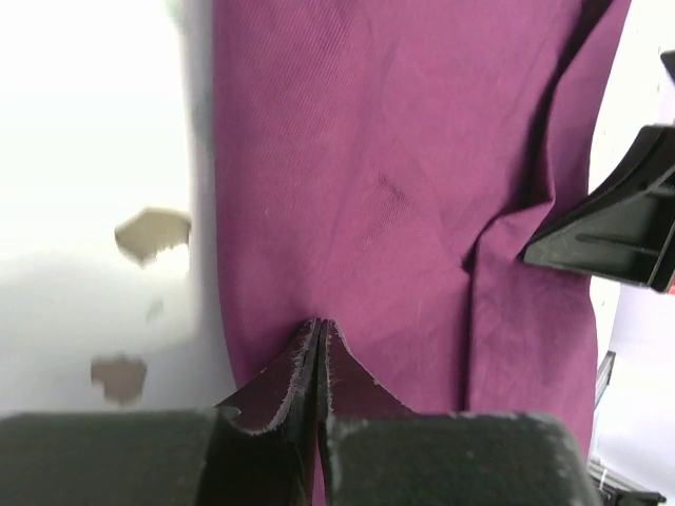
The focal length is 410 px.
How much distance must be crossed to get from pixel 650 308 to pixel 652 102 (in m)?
0.36

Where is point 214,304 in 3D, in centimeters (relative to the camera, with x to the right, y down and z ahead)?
(-3.8, 1.4, 11.9)

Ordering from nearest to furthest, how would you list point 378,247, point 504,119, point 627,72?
point 378,247, point 504,119, point 627,72

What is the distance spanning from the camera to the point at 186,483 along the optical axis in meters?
0.03

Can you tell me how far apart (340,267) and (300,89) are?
0.212 ft

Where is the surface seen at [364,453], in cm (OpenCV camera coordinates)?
(0.2, 1.5, 3.2)

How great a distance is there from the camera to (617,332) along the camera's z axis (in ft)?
2.40

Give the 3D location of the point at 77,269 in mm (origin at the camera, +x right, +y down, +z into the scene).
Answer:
(-59, 3, 90)

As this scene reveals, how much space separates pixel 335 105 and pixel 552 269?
0.744 ft

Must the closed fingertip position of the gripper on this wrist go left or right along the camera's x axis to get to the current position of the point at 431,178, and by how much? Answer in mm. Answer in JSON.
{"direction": "right", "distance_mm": 47}

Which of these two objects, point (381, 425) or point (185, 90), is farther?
point (185, 90)

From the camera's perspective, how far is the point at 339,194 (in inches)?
5.38

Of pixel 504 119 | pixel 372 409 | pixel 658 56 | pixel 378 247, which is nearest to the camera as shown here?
pixel 372 409

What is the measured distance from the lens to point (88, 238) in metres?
0.09

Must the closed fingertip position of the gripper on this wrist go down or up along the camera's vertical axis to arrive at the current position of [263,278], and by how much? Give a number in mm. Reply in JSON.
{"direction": "up", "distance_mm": 18}

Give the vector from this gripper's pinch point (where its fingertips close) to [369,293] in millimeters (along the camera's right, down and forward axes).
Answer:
(19, -9, 20)

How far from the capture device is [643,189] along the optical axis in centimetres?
24.7

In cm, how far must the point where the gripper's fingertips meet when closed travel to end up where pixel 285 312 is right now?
2.1

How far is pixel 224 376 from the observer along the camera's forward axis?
0.13 meters

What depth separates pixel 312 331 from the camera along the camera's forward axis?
0.13 m

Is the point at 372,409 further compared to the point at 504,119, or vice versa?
the point at 504,119

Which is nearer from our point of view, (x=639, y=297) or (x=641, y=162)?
(x=641, y=162)

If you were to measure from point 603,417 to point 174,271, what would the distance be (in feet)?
3.17

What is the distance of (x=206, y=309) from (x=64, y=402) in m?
0.04

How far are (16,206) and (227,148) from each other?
0.05 metres

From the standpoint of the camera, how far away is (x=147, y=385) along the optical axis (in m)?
0.11

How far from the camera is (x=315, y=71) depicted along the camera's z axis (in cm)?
11.2
